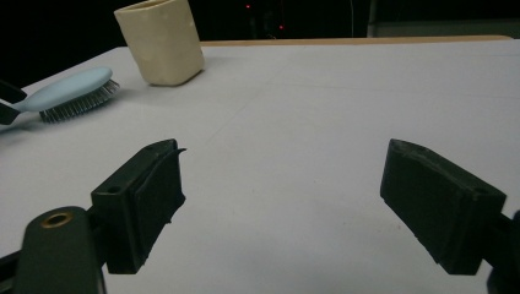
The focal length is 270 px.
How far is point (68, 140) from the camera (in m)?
0.315
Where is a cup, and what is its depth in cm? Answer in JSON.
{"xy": [156, 22], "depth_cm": 33.6}
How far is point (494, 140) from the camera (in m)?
0.200
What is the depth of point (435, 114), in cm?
23.6
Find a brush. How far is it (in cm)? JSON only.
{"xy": [69, 97], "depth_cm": 34.8}
